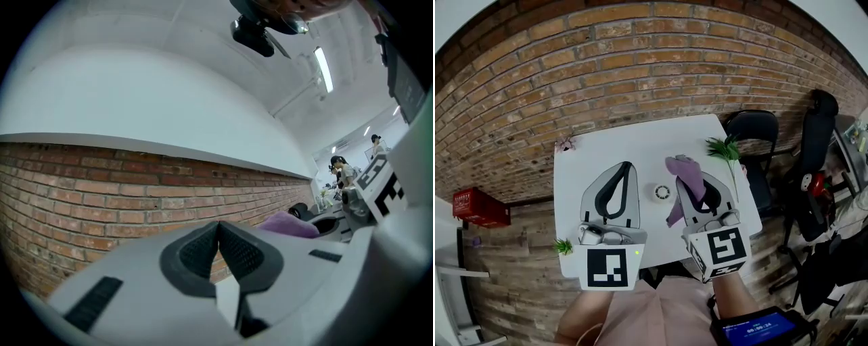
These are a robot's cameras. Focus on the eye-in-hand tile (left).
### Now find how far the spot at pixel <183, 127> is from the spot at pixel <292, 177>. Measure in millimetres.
1705 mm.

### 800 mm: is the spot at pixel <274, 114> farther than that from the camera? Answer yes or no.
Yes.

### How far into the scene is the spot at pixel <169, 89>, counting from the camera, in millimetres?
514 mm.

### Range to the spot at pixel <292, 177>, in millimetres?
1424 mm.

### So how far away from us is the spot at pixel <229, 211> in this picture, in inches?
23 in.

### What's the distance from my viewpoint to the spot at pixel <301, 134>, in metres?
2.66 m.

